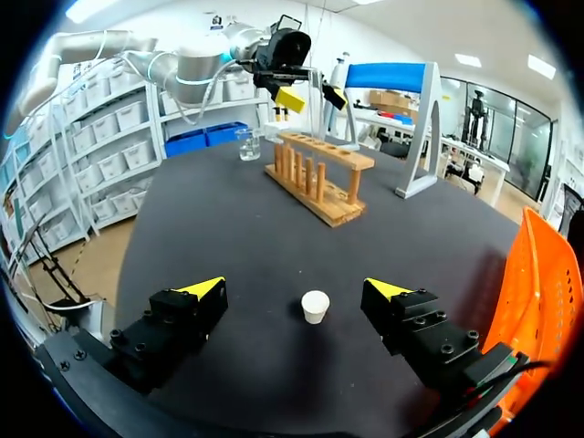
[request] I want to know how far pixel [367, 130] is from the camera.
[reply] 3.059 m
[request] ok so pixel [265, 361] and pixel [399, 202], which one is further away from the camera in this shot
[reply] Pixel [399, 202]
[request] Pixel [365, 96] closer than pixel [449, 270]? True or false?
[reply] False
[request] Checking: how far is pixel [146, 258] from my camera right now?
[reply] 0.200 m
